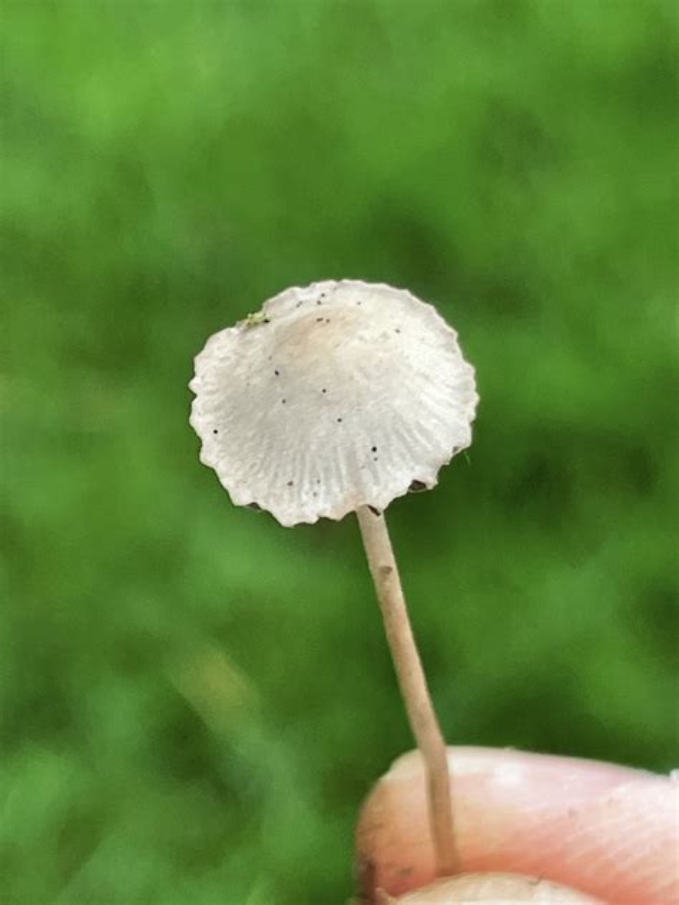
### I'd like the distance from the camera to the mushroom @ 344,443. Use mm. Just the number.
115

### Checking: how far is the mushroom stem @ 411,683 from my camera right now in mm? Just the number.
129

### What's the distance from my viewpoint to the surface at 324,481 in mm? Just the number.
114

### Could you estimate how far the surface at 264,487 is from the camera in mm? Just the number.
115

### How far is the surface at 285,589 from where the picture was taken in mm? Just the number.
177

### What distance separates the surface at 645,563 from the camera in mm? Just the number.
178

### Taking depth into account, what's the distance between the mushroom @ 344,443 and the surface at 324,481 in mm? Just the number.
3

